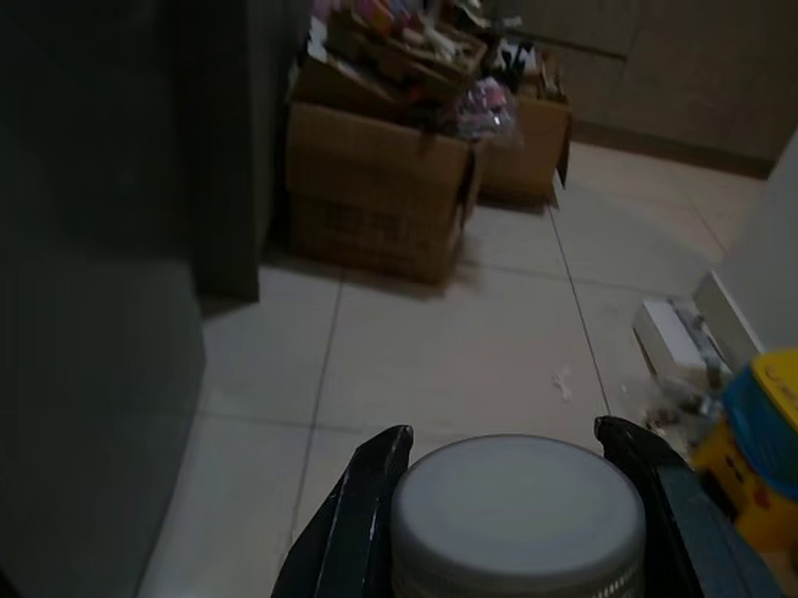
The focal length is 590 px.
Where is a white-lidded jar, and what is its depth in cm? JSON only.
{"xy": [514, 541], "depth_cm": 7.1}
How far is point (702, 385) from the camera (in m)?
1.116
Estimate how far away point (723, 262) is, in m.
1.367
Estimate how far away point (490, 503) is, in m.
0.077
